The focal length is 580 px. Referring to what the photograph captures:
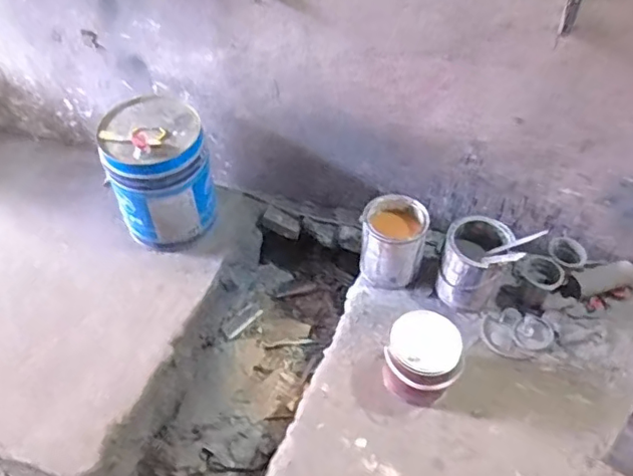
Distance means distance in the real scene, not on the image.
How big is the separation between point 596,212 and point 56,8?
60.72 inches

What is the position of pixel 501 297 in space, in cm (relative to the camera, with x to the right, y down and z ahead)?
(50.0, 16.2, 156.5)

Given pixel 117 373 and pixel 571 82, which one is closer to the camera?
pixel 571 82

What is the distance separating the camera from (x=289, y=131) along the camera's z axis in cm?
162.1

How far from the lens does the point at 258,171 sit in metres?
1.781

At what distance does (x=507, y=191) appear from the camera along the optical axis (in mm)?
1552

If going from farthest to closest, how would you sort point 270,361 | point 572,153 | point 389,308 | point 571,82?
point 270,361
point 389,308
point 572,153
point 571,82

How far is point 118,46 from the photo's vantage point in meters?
1.617

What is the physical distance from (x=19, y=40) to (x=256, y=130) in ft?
2.497

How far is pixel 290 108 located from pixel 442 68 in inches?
16.99

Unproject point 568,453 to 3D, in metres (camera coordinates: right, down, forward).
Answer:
(0.568, 0.486, 1.300)

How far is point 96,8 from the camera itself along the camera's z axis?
5.043 feet

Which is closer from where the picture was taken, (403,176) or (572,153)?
(572,153)

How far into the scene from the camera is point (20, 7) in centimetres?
162.2

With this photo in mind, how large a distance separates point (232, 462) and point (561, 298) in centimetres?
97.4

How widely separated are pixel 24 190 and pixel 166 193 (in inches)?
26.50

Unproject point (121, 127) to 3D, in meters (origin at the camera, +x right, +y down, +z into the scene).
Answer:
(-0.508, -0.289, 1.520)

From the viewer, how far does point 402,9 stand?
4.067 feet

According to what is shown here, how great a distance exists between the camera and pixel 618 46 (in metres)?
1.169

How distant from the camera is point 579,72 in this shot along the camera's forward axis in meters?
1.234

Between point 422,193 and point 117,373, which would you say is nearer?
point 117,373

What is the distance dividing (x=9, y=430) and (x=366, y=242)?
0.986m

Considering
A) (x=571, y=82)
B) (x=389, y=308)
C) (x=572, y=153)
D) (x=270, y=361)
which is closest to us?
(x=571, y=82)
